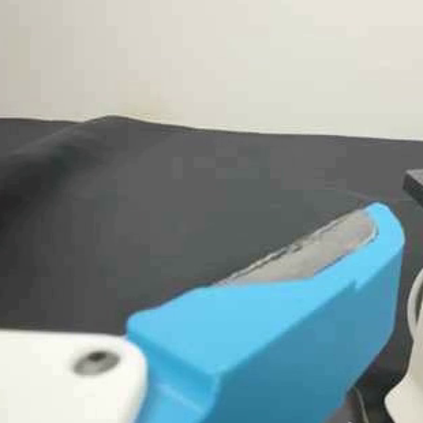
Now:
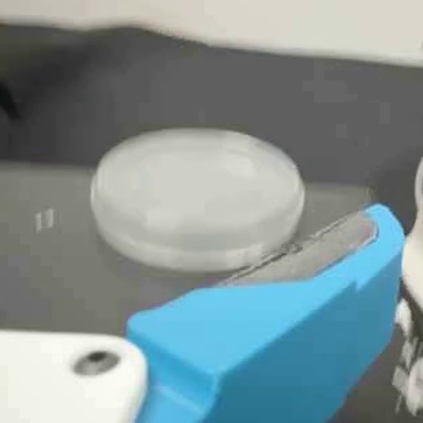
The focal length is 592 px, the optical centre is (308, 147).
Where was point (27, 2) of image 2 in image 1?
[5, 102]
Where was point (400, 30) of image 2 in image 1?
[383, 109]
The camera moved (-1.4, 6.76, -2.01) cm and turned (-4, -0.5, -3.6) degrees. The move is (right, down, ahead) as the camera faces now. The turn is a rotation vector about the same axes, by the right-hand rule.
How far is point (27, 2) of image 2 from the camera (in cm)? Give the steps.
In image 1: (5, 102)
Lens distortion: too large to triangulate
Estimated depth ≈ 98.1 cm
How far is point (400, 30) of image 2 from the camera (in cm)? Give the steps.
In image 1: (383, 109)
Lens distortion: small
With the camera's turn undone = (383, 109) rotated by (4, 0.5, 3.6) degrees = (392, 72)
Shift in y = 72 - 30 = 42 px
Pixels from centre = 72 - 147 = -75 px
Depth = (focal length * move down - pixels from centre * move ahead) / shift = (592 * 6.76 - (-75) * (-2.01)) / 42 = (4001.92 - 150.75) / 42 = 3851.17 / 42 = 91.7 cm
